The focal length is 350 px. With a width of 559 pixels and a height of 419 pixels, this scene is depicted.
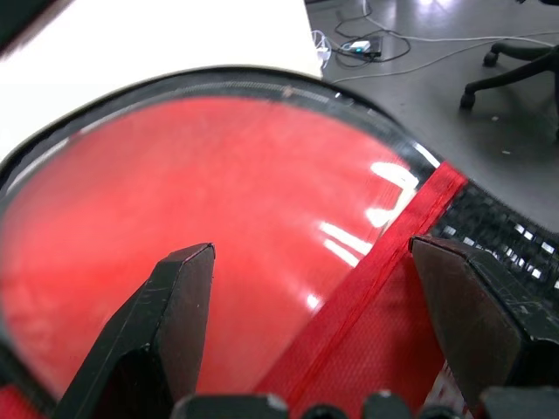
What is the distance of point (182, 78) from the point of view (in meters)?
0.197

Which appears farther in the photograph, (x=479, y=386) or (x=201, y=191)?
(x=201, y=191)

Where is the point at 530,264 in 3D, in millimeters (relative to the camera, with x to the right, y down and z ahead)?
(78, 16, 104)

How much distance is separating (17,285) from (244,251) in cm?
8.0

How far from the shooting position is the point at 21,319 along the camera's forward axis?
0.354ft

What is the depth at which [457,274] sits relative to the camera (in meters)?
0.080

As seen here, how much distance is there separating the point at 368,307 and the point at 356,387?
2.2cm

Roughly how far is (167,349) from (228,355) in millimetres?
42

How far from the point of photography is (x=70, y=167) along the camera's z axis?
0.538ft

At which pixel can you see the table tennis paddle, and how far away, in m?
(201, 227), 0.134 m

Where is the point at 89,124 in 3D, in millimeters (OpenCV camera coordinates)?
(-103, -49, 184)

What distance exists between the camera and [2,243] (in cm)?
13.2

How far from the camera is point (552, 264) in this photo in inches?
4.09

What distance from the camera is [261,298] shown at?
4.36 inches

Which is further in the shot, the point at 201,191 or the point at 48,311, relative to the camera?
the point at 201,191

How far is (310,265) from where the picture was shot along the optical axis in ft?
0.384

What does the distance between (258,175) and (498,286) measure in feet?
0.326

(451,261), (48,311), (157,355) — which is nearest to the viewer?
(157,355)
